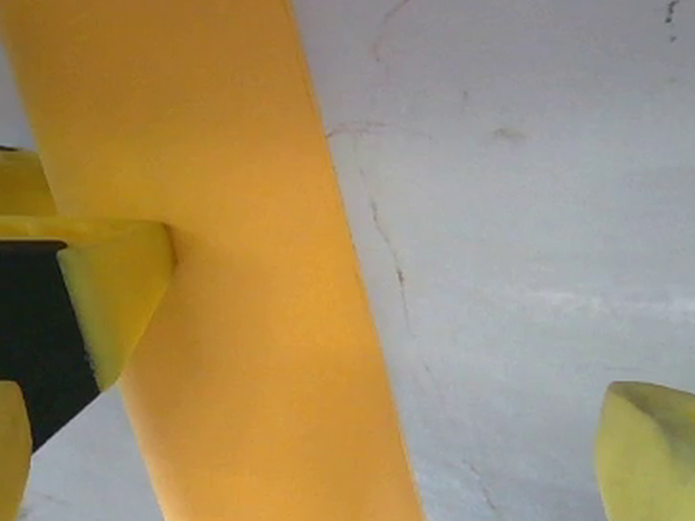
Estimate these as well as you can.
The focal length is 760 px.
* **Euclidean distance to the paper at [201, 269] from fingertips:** 109 millimeters
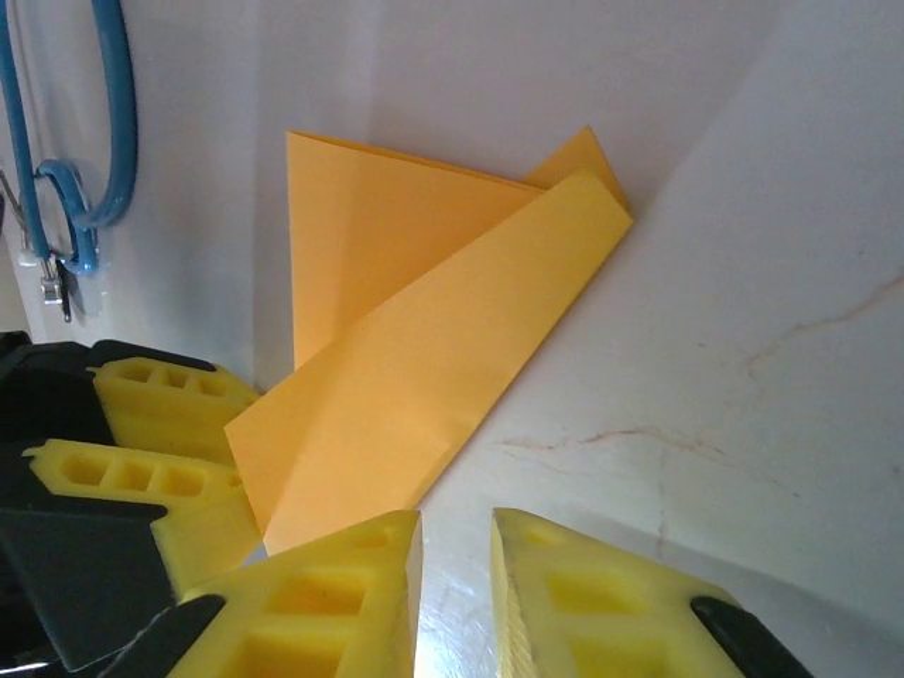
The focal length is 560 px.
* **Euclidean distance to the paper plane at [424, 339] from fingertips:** 42 millimeters
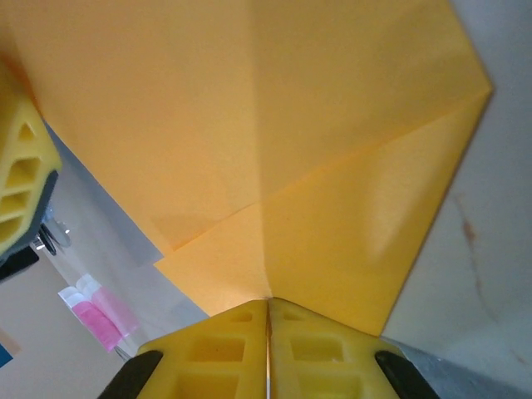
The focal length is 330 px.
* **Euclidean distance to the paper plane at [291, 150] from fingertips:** 55 millimeters
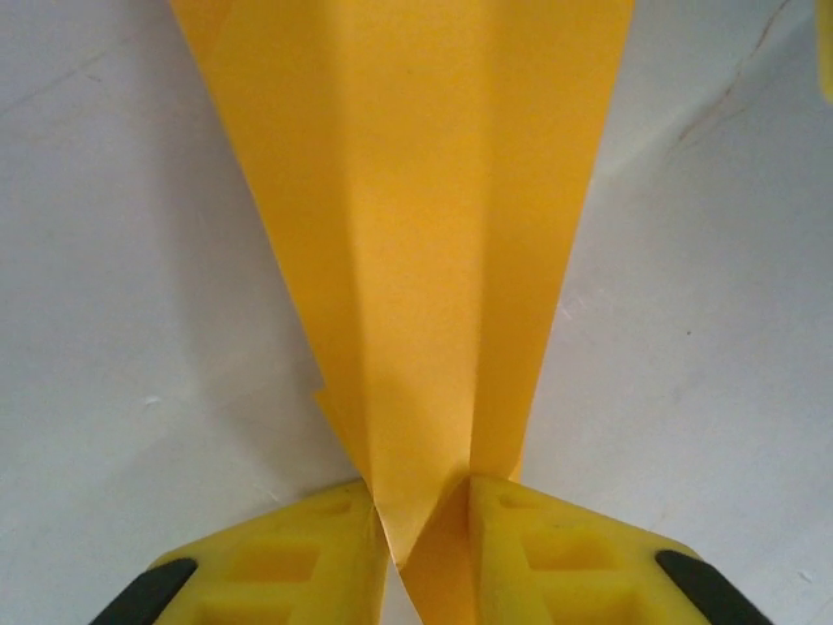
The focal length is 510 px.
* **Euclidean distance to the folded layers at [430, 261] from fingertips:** 47 millimeters
